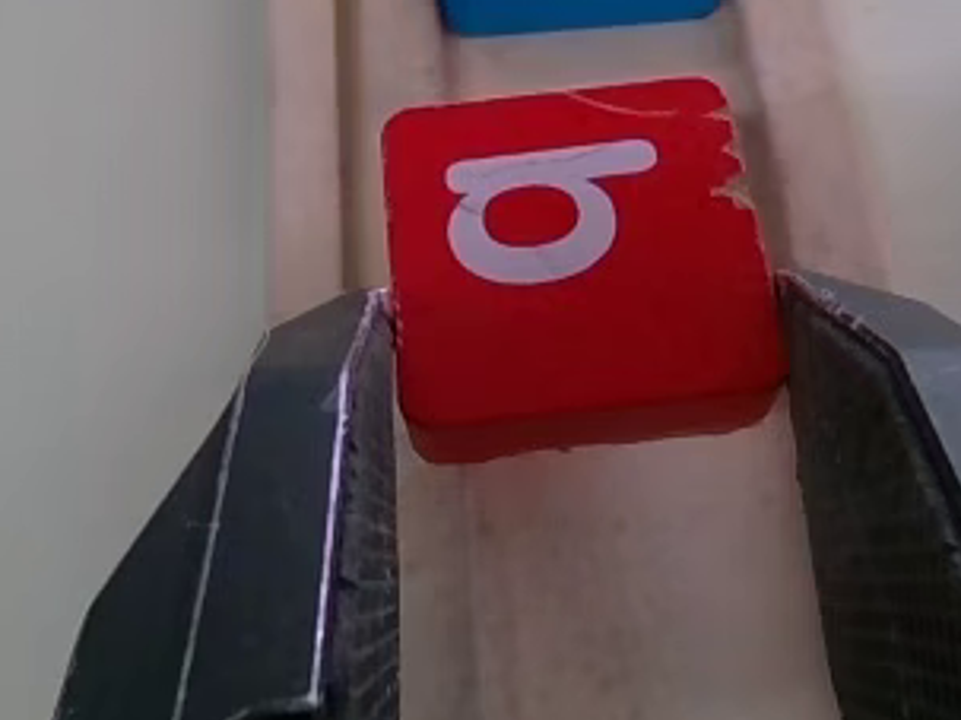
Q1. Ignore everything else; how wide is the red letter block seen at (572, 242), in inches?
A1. Looks like 1.2 inches.

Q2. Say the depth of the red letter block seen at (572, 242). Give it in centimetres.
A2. That's 10.2 centimetres.

